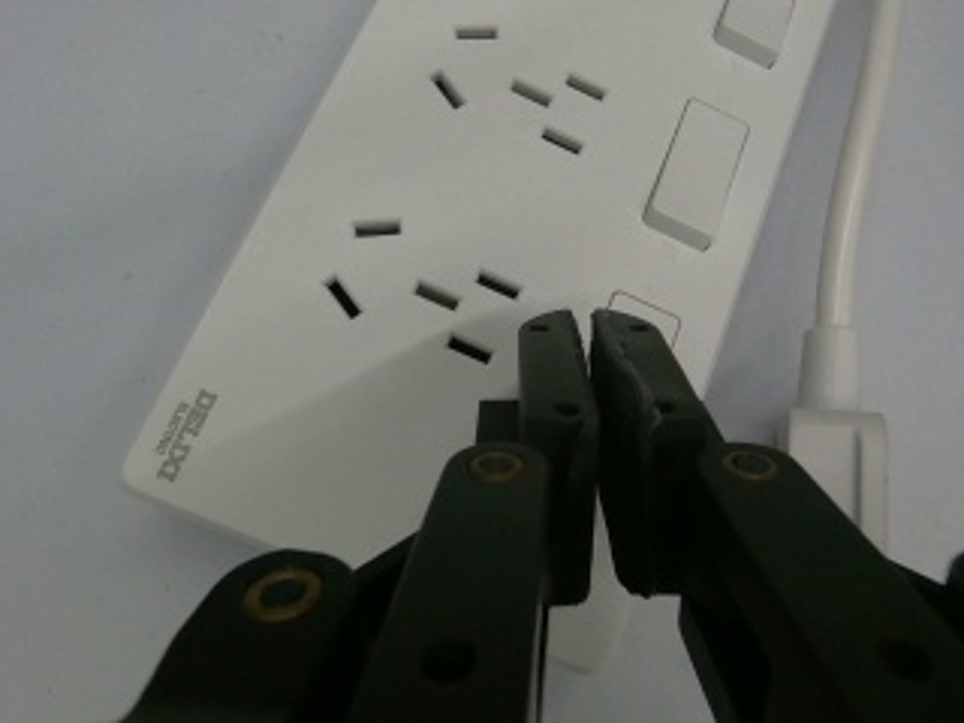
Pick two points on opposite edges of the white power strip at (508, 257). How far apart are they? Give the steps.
Physical size ≈ 8.3 cm
Opposite edges: (298, 143), (710, 368)
Apparent size = √((710 − 298)² + (368 − 143)²) = 469 px
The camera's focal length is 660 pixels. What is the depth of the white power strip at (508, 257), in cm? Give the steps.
Depth = focal length × physical size ÷ apparent size = 660 × 8.3 ÷ 469 = 11.7 cm
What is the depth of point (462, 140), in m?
0.119
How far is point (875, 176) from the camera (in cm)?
16.1
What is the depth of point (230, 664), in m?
0.051
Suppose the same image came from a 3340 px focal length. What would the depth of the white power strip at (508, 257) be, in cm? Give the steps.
Depth = focal length × physical size ÷ apparent size = 3340 × 8.3 ÷ 469 = 59.1 cm
